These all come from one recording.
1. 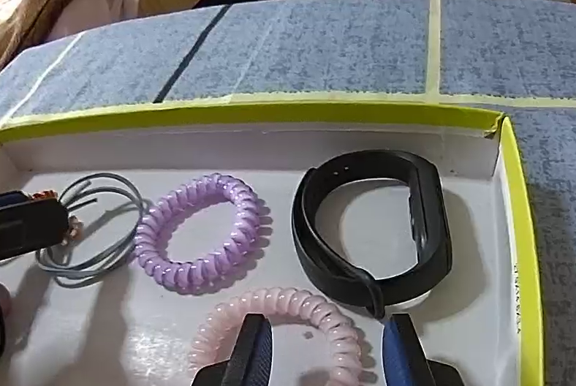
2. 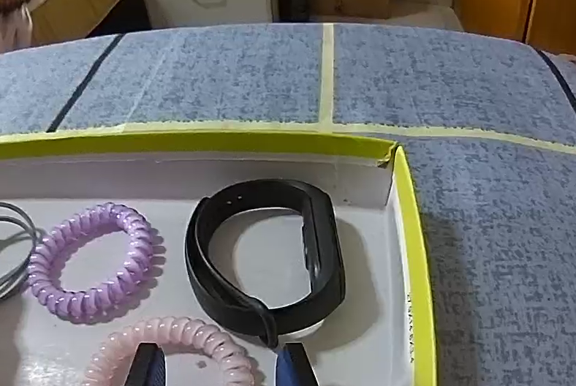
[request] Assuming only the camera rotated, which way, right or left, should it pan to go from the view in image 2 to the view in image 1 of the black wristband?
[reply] Left.
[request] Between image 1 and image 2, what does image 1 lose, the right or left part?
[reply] Right.
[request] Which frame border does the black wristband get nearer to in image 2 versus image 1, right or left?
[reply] Left.
